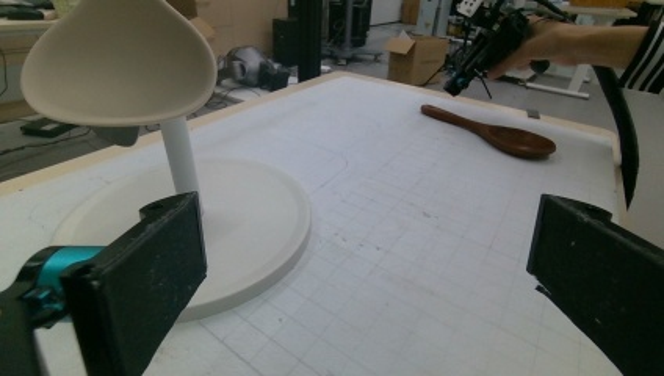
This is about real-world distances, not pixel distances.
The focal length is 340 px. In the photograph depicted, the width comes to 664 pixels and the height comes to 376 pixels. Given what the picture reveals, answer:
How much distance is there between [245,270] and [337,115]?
35.7 cm

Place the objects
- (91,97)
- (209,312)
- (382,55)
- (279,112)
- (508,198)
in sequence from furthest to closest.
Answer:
(382,55)
(279,112)
(508,198)
(209,312)
(91,97)

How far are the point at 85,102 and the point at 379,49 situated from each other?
4397 mm

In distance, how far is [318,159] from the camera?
0.42 meters

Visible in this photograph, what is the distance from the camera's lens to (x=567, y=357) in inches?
8.41

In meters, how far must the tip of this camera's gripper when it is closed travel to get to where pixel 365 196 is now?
0.24

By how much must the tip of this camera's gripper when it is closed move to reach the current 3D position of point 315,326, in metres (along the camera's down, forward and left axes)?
(0.084, 0.110, 0.021)

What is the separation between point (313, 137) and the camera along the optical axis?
1.558ft

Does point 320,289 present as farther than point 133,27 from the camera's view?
Yes

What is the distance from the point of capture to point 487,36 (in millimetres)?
486

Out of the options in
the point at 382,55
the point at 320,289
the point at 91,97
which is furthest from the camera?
the point at 382,55

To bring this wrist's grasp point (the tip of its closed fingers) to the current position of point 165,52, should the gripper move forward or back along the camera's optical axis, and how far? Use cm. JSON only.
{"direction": "forward", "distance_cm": 6.3}

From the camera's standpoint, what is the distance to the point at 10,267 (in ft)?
0.83

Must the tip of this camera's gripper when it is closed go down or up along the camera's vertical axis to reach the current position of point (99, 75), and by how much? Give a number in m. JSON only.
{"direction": "up", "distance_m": 0.064}

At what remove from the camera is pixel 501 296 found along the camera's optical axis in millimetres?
252

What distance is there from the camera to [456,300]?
0.25 metres

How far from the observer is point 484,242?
0.999 ft

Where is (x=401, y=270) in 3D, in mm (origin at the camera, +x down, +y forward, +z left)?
(66, 270, -55)

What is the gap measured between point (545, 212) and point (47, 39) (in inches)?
8.66

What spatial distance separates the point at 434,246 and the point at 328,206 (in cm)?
10.8

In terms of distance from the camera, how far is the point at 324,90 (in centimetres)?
65.7

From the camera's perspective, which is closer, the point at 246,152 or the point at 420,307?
the point at 420,307

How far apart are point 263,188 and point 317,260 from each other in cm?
10.3

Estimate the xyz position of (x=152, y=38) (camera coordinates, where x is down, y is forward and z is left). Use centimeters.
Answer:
(-7.8, 17.6, 9.4)

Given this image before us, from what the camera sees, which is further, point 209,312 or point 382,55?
point 382,55

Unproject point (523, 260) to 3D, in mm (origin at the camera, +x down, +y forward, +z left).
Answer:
(62, 286, -162)

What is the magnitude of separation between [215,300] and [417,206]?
8.33 inches
